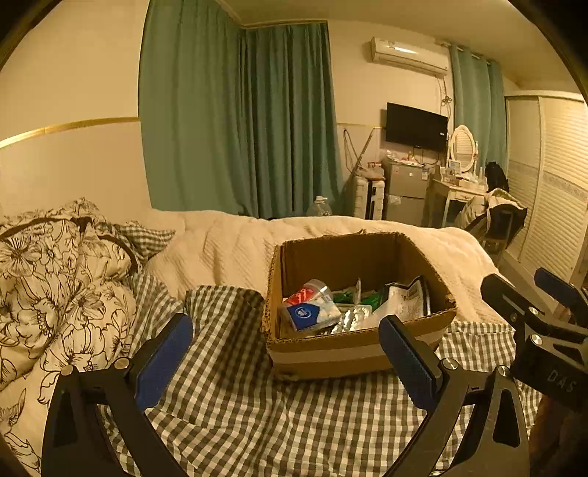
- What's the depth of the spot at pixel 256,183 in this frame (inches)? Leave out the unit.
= 83.0
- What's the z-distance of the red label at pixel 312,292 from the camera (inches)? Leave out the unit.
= 14.2
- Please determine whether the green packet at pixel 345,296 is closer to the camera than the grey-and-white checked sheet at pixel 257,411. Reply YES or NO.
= NO
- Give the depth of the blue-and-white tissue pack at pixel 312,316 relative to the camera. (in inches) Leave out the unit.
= 11.7
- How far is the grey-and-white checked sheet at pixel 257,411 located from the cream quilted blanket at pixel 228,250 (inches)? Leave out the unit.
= 15.6
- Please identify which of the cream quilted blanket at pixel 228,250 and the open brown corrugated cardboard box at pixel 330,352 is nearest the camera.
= open brown corrugated cardboard box
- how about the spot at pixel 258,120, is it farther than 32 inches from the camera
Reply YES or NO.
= YES
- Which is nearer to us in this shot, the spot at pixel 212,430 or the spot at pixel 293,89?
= spot at pixel 212,430
